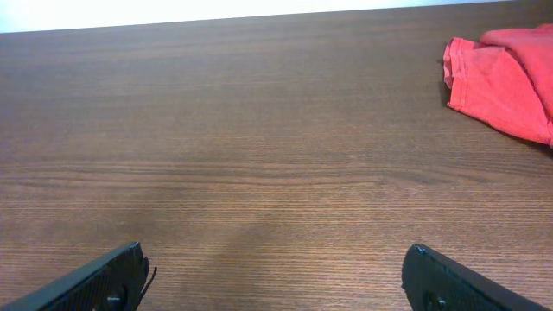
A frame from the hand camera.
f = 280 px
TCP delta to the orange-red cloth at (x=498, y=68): 261mm to the right, 28mm up, 268mm forward
